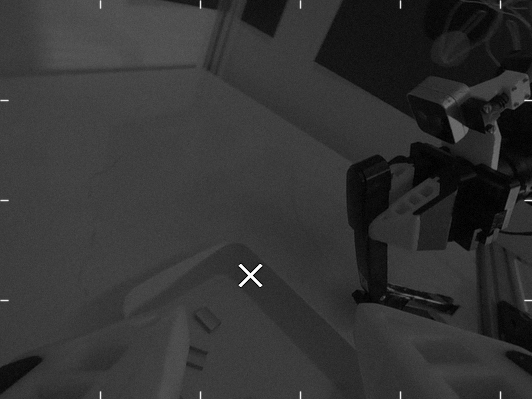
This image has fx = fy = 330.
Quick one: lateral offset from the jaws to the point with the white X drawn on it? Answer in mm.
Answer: left 18
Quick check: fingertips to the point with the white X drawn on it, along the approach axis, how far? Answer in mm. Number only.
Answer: 184
